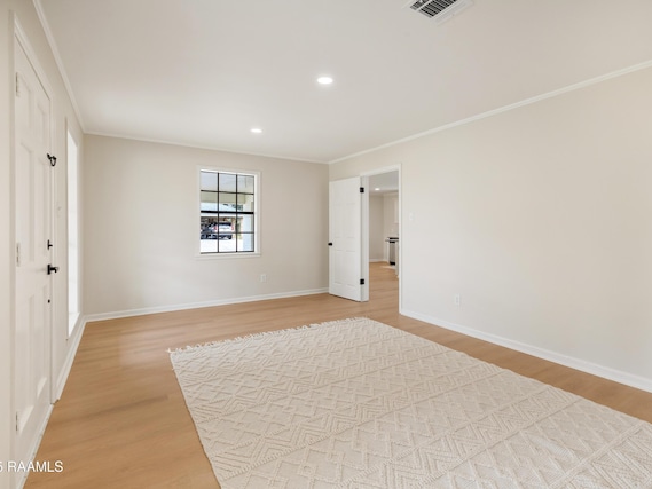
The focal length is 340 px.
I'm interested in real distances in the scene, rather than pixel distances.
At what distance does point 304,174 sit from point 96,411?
4.80 meters

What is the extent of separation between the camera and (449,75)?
2789 millimetres

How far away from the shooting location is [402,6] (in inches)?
76.9

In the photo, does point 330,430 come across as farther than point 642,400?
No

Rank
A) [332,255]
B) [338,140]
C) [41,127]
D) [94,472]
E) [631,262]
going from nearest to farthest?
[94,472], [41,127], [631,262], [338,140], [332,255]

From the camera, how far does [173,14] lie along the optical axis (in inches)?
80.0

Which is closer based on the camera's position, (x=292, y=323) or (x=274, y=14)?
(x=274, y=14)

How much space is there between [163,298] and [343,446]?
4.02 meters

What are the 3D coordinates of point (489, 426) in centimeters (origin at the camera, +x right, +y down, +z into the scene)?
(103, 114, 209)

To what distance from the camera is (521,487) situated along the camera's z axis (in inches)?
63.1

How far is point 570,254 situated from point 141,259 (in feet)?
17.1

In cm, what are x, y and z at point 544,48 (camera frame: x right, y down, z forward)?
(156, -139, 238)

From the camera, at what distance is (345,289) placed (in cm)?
601

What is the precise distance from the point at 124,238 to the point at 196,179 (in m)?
1.34

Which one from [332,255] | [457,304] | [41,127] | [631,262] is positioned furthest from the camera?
[332,255]

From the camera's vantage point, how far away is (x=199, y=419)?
7.26 feet

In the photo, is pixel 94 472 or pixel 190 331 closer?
pixel 94 472

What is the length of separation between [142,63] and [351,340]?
127 inches

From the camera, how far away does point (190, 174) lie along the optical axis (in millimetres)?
5199

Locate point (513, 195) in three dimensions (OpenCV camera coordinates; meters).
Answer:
(1.96, -0.51, 3.49)

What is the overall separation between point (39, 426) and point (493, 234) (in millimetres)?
4133

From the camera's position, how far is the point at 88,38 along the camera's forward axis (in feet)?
7.54

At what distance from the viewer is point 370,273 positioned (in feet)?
30.0
